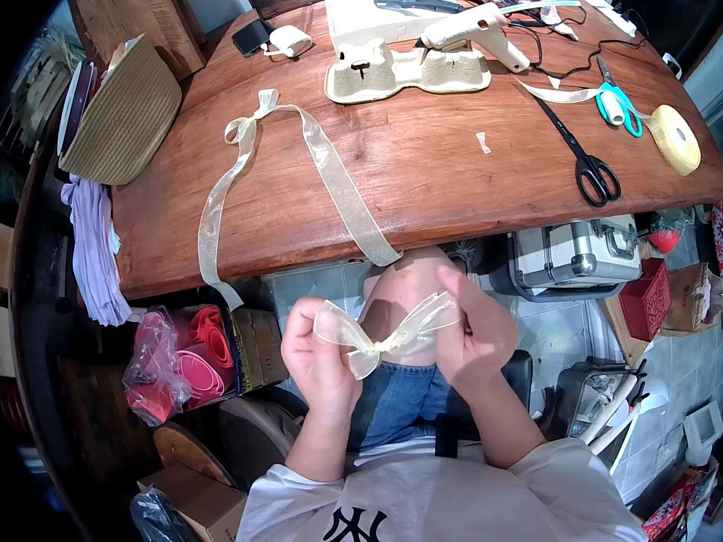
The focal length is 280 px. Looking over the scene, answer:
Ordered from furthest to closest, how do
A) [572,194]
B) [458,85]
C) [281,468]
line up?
[281,468], [458,85], [572,194]

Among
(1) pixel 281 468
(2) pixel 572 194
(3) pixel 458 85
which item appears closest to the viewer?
(2) pixel 572 194

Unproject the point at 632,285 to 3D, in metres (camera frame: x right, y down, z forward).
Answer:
(0.867, 0.062, 0.587)

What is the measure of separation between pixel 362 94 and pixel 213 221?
9.67 inches

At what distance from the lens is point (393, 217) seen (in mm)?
271

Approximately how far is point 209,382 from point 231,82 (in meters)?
0.817

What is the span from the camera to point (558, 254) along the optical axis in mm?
439

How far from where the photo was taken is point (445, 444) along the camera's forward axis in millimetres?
323

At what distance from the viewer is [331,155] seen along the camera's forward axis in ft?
0.960

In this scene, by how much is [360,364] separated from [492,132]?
0.279 metres

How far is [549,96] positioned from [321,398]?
0.439 meters

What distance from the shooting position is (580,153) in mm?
232

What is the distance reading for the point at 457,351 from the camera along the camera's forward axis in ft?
0.668

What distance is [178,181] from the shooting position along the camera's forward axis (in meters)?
0.369

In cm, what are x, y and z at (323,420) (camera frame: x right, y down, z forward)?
(-3.9, 13.8, 23.1)

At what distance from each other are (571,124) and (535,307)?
84.6 centimetres

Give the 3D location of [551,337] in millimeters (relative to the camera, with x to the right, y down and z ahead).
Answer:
(720, 271, 875)

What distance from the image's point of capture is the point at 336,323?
20.1 centimetres

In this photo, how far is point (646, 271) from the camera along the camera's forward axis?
554mm

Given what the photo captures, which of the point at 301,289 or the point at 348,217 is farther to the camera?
the point at 301,289

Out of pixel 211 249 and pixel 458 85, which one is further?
pixel 211 249

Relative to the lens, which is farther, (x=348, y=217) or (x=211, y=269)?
(x=211, y=269)

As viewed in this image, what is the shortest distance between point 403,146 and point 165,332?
2.985 feet
